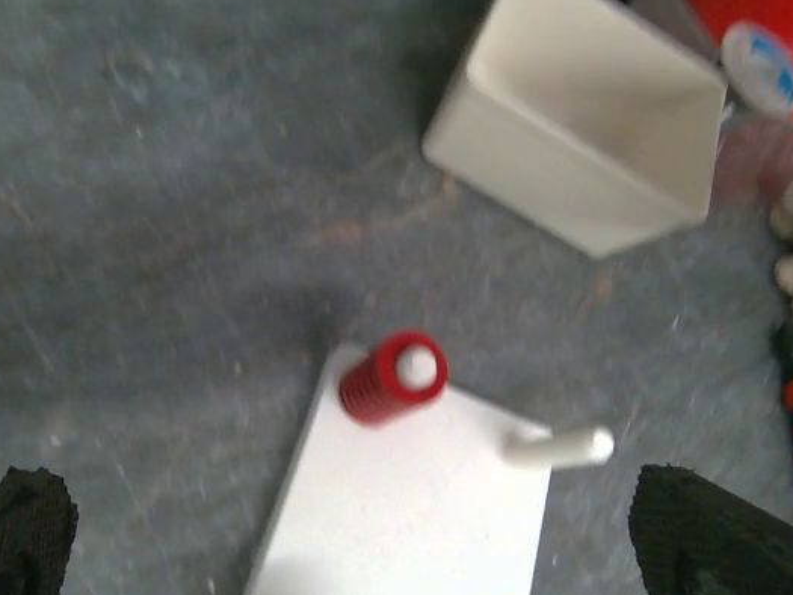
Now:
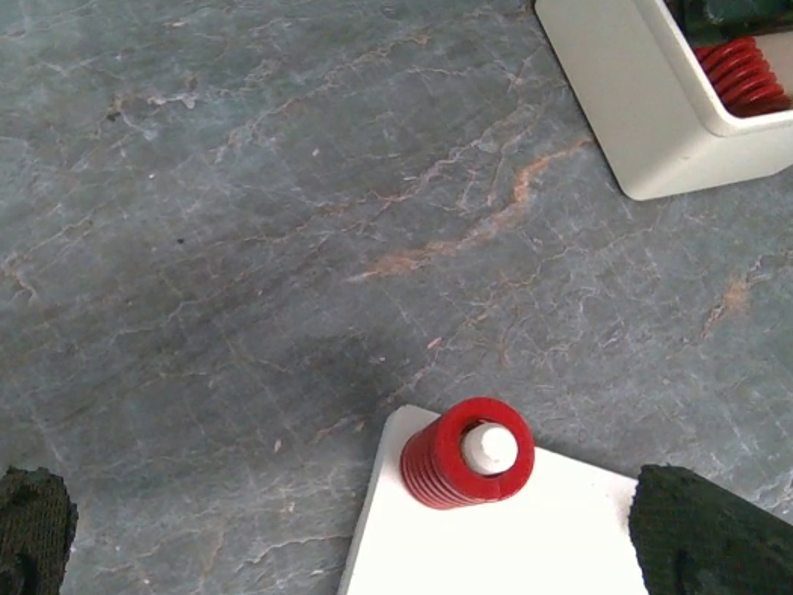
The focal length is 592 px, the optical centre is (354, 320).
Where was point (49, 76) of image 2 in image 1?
[46, 28]
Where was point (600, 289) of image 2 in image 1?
[503, 271]
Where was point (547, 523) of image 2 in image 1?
[448, 444]
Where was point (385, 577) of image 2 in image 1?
[322, 475]
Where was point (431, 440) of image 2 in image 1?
[371, 361]
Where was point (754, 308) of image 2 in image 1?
[616, 300]
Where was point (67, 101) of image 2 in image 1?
[63, 55]
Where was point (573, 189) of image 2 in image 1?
[489, 190]
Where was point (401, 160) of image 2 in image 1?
[353, 148]
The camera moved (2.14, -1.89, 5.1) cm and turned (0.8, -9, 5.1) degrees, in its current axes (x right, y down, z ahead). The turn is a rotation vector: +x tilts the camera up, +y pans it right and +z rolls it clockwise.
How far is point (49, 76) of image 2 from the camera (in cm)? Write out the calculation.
Same point in image 1: (46, 28)
Lens distortion: small
With the camera's turn undone = (46, 28) rotated by (-0.8, 9, -5.1) degrees = (136, 80)
Shift in x = 136 - 49 = 87 px
Pixels from centre = 136 - 354 = -218 px
Depth = (focal length * move right - pixels from centre * move ahead) / shift = (592 * 2.14 - (-218) * 5.1) / 87 = (1266.88 - (-1111.8)) / 87 = 2378.68 / 87 = 27.3 cm
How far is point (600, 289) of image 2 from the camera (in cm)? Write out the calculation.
Same point in image 1: (503, 271)
Lens distortion: small
With the camera's turn undone = (503, 271) rotated by (-0.8, 9, -5.1) degrees = (601, 259)
Shift in y = 259 - 289 = -30 px
Pixels from centre = 259 - 320 = -61 px
Depth = (focal length * move down - pixels from centre * move ahead) / shift = (592 * (-1.89) - (-61) * 5.1) / (-30) = (-1118.88 - (-311.1)) / (-30) = -807.78 / (-30) = 26.9 cm
